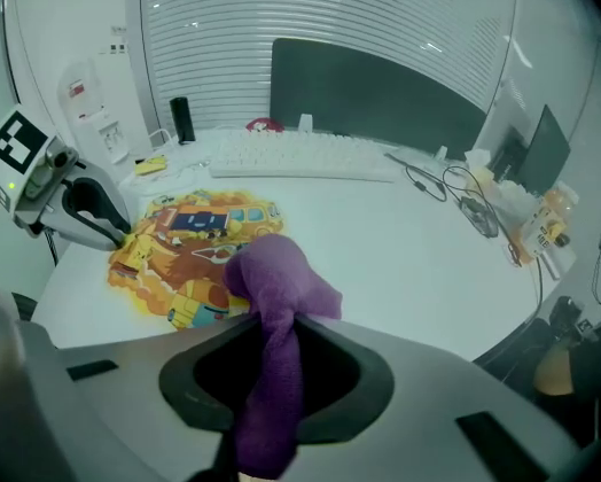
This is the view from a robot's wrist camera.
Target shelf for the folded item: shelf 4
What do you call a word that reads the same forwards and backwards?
A palindrome
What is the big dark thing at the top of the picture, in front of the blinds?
A monitor
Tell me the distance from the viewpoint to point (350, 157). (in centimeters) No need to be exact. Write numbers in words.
Thirty-three centimetres.
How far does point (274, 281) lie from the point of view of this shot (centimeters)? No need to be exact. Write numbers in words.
Eleven centimetres.
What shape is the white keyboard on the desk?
It is a long, thin rectangle.
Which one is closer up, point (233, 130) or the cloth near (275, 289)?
The cloth near (275, 289).
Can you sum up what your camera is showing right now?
My gripper is holding a piece of purple fabric over a white desk with a colourful printed piece, a keyboard, a monitor and some cables, while another gripper is visible on the left.
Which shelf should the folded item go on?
The folded item should go on shelf 4.
